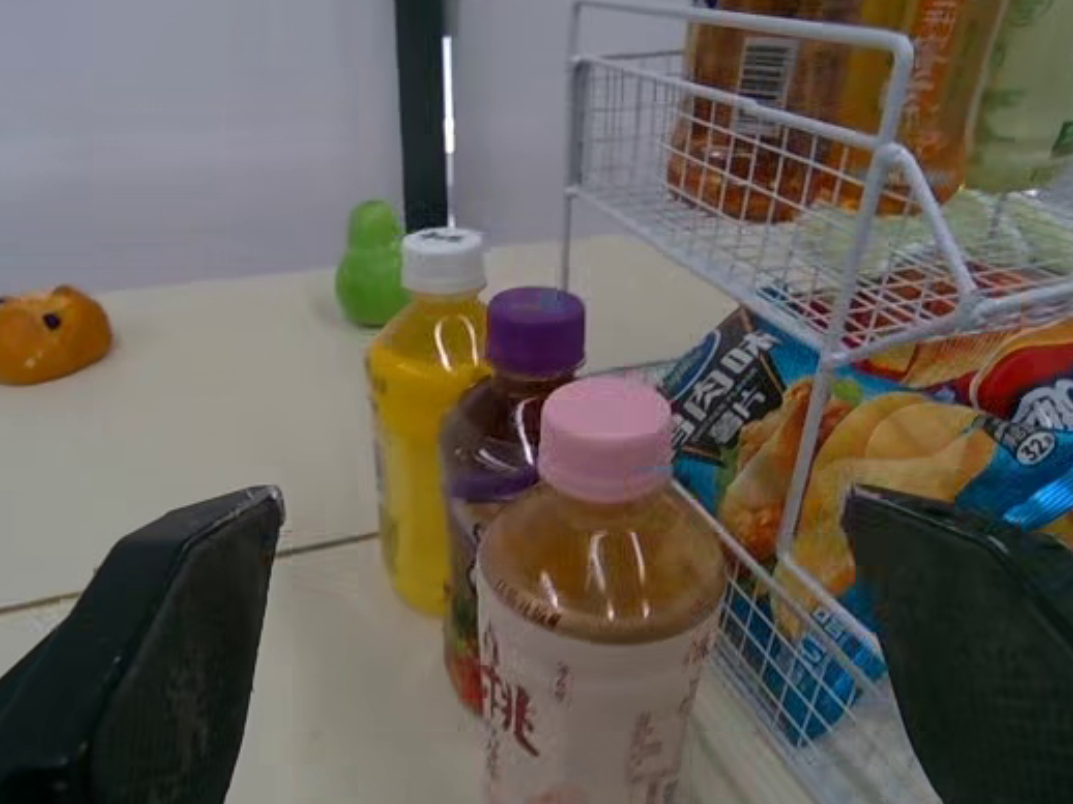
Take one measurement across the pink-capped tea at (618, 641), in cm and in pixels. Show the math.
Real size ≈ 5.7 cm
Edges: (481, 641), (711, 641)
Size in pixels = 711 - 481 = 230 px
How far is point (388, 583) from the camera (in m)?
0.36
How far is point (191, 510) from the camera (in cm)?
8.8
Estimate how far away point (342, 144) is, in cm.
79.0
